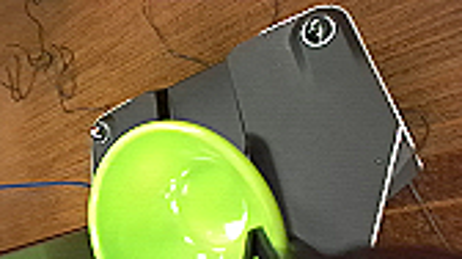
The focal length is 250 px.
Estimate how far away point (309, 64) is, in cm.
43.0
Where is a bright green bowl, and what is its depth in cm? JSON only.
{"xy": [185, 197], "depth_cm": 15.9}
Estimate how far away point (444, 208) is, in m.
0.54
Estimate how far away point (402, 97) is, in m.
0.52
